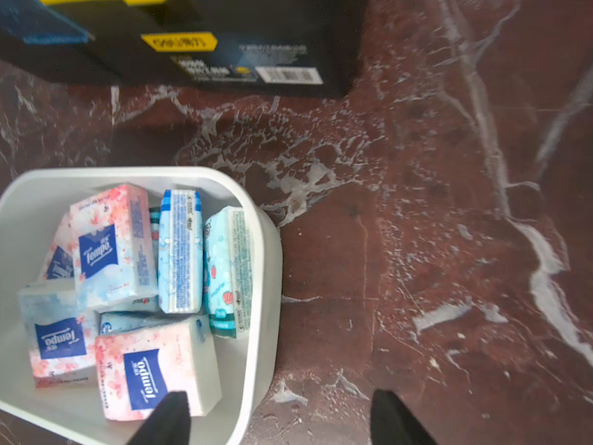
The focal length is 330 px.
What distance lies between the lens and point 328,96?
0.772 ft

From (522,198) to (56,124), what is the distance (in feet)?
1.38

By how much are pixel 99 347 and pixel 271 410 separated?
0.12 m

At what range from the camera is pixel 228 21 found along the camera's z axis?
0.14 metres

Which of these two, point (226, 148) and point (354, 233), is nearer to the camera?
point (354, 233)

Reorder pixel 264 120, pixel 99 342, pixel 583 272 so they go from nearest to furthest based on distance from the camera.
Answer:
pixel 583 272, pixel 99 342, pixel 264 120

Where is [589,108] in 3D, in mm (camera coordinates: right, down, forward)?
(165, -61, 197)

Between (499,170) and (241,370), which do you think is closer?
(499,170)

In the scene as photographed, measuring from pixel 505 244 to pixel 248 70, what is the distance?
188mm

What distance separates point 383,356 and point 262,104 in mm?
193

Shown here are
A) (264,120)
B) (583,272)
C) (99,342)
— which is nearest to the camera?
(583,272)

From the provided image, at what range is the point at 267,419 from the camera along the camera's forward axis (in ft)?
0.77

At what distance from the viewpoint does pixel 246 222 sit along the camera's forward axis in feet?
0.69

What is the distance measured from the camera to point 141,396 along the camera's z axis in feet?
0.66

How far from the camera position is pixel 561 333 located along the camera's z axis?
0.19 m

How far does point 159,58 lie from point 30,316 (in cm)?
20.0

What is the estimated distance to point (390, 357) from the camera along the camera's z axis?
214 millimetres

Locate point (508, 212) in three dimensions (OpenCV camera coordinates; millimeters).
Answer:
(124, -5, 203)

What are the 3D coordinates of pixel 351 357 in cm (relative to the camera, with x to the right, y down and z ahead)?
(3.6, 8.3, 22.1)

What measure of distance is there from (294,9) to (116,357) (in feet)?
0.69

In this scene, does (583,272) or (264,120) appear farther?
(264,120)

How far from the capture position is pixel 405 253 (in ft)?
0.71

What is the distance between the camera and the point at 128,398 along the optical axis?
0.664 ft
